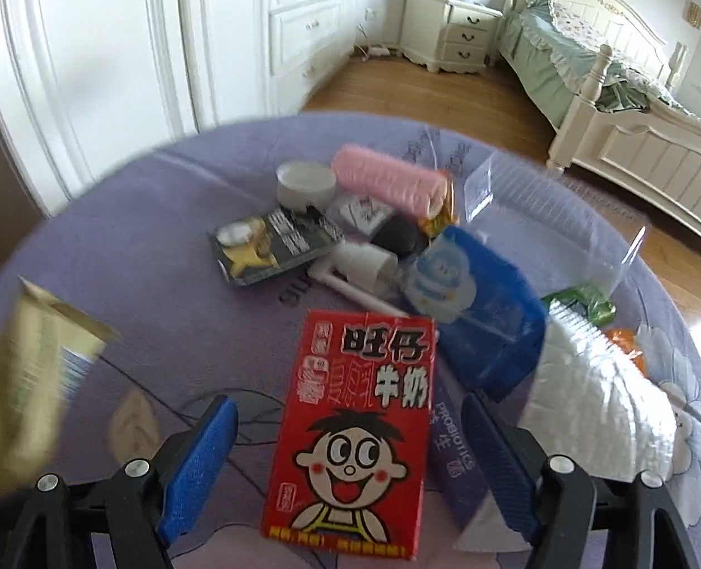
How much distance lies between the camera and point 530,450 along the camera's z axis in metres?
0.074

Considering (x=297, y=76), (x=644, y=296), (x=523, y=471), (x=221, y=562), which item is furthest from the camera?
(x=297, y=76)

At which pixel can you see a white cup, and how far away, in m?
(304, 184), 0.193 m

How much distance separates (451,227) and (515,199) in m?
0.106

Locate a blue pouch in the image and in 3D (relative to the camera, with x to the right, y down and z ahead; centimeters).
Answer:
(475, 299), at (5.5, 0.6, 14.4)

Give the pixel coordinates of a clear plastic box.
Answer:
(554, 226)

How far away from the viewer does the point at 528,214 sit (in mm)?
215

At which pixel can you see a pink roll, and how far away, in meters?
(386, 182), 0.194 meters

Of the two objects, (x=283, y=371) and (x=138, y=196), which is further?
(x=138, y=196)

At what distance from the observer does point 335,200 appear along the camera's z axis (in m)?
0.194

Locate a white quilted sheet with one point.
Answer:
[598, 400]

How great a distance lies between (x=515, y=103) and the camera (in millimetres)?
1813

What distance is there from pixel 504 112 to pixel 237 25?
5.205 feet

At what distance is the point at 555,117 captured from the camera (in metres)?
1.163

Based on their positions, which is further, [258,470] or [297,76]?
[297,76]

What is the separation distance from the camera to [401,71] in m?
1.904

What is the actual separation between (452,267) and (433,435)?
0.074 m

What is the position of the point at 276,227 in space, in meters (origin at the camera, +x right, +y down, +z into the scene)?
(-0.041, -0.031, 0.184)

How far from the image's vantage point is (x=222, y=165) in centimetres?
22.1

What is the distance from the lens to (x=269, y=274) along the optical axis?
0.162 metres

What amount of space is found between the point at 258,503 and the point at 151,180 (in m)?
0.219

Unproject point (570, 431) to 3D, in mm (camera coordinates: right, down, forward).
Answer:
(80, 52, 98)

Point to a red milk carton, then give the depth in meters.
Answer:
[358,428], 0.100 meters
